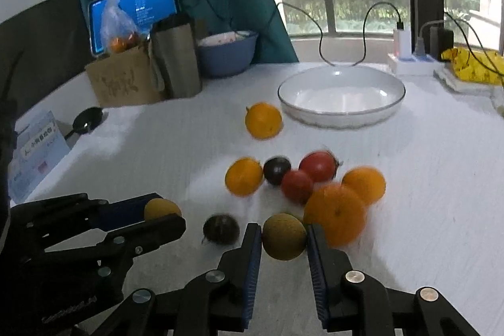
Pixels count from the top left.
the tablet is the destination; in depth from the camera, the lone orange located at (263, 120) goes farther
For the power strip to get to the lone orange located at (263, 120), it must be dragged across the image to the left.
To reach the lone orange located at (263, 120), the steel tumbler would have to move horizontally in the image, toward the right.
